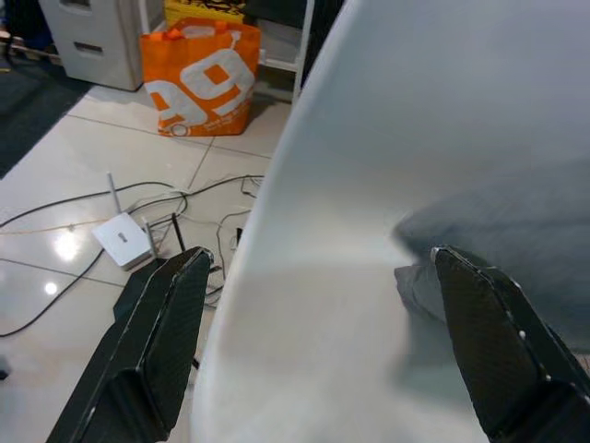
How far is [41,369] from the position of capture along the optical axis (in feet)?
2.56

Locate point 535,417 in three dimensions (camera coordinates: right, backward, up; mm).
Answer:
(43, -69, -36)

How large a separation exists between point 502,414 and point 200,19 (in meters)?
1.23

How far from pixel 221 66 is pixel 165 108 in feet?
0.68

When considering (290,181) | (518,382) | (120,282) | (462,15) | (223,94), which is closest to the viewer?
(518,382)

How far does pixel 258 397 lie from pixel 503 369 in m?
0.41

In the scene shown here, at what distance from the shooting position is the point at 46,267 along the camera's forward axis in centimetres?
89.0

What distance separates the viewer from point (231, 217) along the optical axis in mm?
1039

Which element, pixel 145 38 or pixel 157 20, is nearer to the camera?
pixel 145 38

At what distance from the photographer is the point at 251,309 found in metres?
0.48

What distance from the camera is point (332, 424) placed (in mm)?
436

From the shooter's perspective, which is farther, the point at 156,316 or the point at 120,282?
the point at 120,282

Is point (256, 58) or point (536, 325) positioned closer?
point (536, 325)

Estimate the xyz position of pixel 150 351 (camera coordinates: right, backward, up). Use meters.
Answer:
(-0.028, -0.070, -0.025)

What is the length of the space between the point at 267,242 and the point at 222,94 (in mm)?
743

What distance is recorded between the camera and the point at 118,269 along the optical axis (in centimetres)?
90.6

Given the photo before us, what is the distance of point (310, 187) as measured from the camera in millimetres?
512

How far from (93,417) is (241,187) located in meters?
1.06

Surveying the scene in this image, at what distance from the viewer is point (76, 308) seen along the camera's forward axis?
847 millimetres

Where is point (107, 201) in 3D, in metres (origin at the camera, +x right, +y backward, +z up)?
(-0.518, -1.012, 0.048)

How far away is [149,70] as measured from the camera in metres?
1.03

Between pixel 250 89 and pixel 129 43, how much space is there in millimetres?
410

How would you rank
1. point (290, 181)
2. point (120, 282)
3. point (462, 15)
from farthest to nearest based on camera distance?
1. point (120, 282)
2. point (290, 181)
3. point (462, 15)
